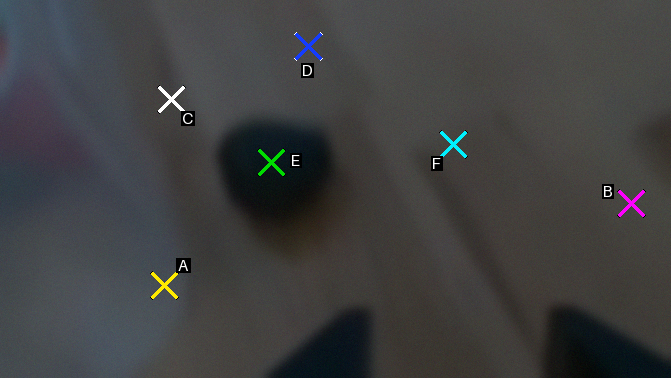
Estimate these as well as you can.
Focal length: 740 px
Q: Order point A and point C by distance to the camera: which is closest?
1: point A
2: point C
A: 1: point A
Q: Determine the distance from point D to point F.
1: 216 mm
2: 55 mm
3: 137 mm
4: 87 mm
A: 2: 55 mm
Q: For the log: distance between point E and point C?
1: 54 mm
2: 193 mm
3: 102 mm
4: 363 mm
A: 1: 54 mm
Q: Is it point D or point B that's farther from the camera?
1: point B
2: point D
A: 2: point D
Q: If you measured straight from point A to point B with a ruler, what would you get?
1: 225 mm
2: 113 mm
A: 2: 113 mm
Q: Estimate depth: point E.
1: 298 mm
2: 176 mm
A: 2: 176 mm
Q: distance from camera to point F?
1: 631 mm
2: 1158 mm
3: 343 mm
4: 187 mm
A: 4: 187 mm
